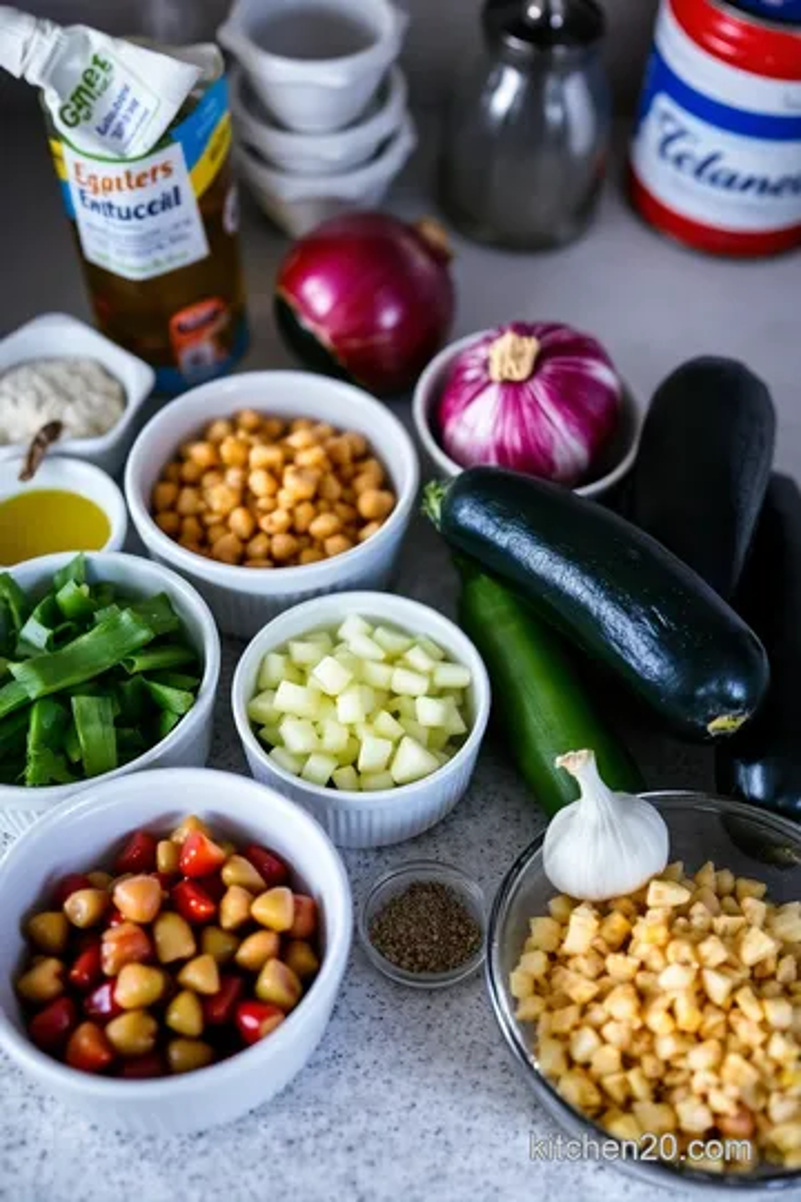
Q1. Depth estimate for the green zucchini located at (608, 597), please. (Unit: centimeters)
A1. Approximately 79.0 centimeters.

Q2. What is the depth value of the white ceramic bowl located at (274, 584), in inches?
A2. Approximately 33.0 inches.

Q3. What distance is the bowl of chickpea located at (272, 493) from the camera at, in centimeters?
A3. Roughly 87.1 centimeters from the viewpoint.

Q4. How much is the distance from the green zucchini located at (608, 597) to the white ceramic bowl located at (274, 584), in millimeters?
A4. 144 millimeters

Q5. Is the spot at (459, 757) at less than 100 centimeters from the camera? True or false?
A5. true

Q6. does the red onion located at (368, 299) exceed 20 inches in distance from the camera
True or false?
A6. true

